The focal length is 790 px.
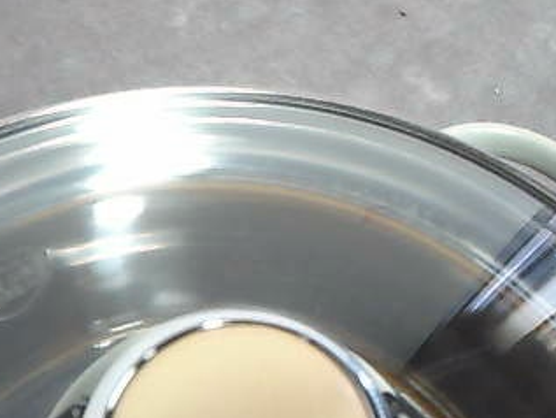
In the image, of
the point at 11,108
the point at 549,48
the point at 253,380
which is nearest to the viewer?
the point at 253,380

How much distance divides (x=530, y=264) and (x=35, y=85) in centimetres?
28.8

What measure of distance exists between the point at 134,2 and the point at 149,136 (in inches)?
10.70

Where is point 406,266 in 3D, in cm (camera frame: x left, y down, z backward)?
(-3.0, 1.4, -18.9)

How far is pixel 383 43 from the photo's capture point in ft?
1.432

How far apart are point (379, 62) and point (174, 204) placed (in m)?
0.264

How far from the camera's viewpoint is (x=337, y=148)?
19.2 centimetres

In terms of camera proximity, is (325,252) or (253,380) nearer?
(253,380)

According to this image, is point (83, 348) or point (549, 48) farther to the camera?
point (549, 48)

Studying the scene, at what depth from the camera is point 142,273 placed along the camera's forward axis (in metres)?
0.187

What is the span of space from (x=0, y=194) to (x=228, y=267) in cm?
5.6

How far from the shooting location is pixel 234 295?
0.617 ft

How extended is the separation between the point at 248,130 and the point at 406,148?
38 mm

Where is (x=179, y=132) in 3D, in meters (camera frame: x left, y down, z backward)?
(0.023, -0.018, -0.189)

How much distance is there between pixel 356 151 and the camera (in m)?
0.192

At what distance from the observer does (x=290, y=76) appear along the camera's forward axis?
417 mm

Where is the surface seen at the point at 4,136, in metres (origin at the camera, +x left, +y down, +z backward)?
(0.064, -0.017, -0.184)

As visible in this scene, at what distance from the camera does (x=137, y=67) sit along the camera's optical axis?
1.347 ft

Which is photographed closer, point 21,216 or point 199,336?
point 199,336

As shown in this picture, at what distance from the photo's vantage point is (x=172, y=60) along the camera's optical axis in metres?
0.416

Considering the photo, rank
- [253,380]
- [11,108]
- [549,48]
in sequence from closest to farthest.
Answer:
[253,380], [11,108], [549,48]

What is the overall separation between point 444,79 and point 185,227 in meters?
0.270

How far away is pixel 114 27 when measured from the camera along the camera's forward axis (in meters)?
0.426
